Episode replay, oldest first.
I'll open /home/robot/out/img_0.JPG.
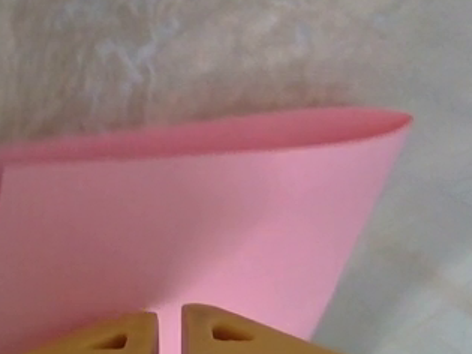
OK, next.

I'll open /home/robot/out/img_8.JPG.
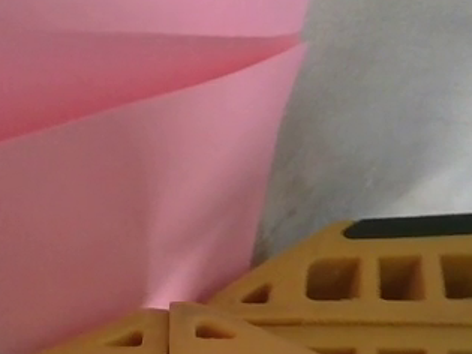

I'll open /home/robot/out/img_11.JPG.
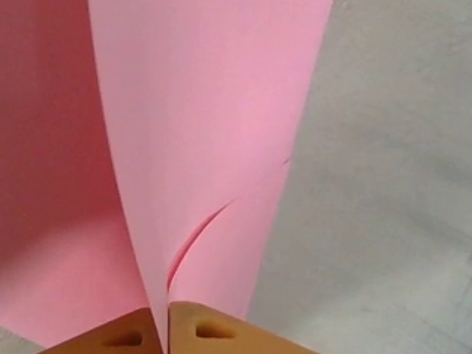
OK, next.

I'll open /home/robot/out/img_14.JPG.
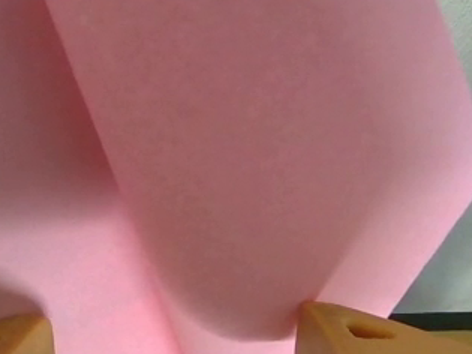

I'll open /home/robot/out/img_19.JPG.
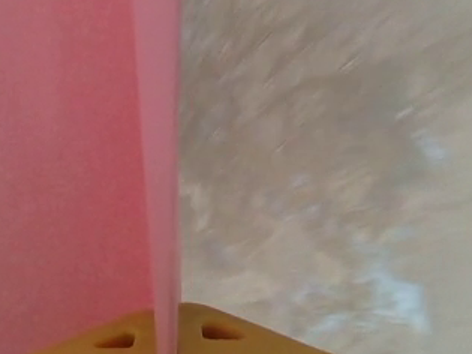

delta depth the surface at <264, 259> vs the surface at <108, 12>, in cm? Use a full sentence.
The depth offset of the surface at <264, 259> relative to the surface at <108, 12> is 8.6 centimeters.
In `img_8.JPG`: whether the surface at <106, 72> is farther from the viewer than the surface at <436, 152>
no
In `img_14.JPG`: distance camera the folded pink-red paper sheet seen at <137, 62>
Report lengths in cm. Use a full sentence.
Relative to the camera, the folded pink-red paper sheet seen at <137, 62> sits at a depth of 7.5 centimeters.
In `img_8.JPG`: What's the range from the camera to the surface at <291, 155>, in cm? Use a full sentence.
The scene depth at the surface at <291, 155> is 12.5 centimeters.
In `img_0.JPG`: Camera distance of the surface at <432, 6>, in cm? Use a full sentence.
The camera is separated from the surface at <432, 6> by 13.8 centimeters.
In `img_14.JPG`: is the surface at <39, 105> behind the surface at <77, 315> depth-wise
no
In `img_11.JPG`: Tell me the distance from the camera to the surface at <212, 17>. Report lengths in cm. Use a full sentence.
Along the camera's viewing axis, the surface at <212, 17> is 11.4 centimeters out.
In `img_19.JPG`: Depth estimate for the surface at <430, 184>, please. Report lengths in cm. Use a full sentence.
The photo places the surface at <430, 184> at a depth of 17.4 centimeters.
